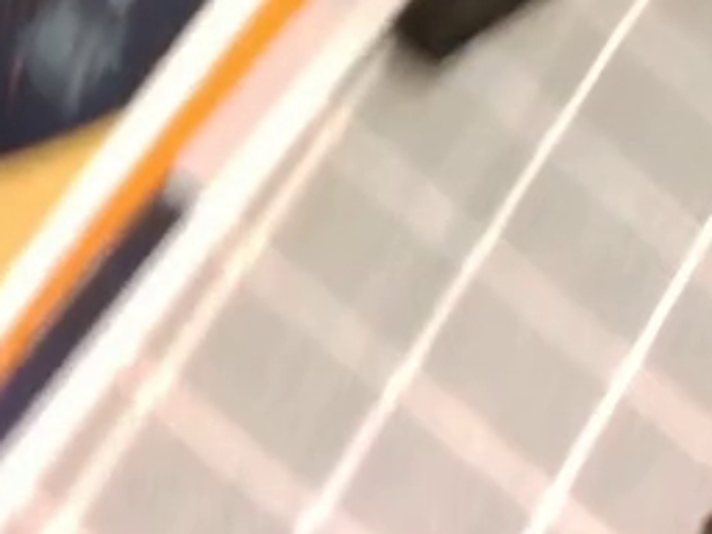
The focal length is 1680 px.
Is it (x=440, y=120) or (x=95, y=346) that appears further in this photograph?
(x=440, y=120)

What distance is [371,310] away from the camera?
41.9 centimetres

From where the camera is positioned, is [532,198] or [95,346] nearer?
[95,346]

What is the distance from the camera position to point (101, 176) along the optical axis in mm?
269

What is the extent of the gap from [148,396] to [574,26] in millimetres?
153

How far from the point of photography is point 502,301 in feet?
1.422

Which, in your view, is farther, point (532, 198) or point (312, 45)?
point (532, 198)

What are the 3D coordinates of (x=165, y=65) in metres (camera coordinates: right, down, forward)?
(-0.031, -0.033, 0.274)

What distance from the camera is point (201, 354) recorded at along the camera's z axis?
1.314 ft

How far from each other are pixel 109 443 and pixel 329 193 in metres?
0.084

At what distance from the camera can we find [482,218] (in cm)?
43.5

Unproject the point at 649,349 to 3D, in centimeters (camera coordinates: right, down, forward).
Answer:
(7.4, 2.1, 44.8)

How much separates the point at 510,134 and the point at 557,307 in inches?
1.79

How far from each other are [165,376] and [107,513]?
3.4 centimetres

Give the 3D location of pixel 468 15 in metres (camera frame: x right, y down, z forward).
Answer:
(0.026, -0.059, 0.397)

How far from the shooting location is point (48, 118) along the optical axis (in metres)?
0.265

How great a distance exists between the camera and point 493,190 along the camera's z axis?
437 millimetres

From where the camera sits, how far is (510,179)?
1.442 feet

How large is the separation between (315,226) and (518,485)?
0.081m

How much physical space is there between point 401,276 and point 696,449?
0.089 metres

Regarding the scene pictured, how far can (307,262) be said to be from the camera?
0.415m
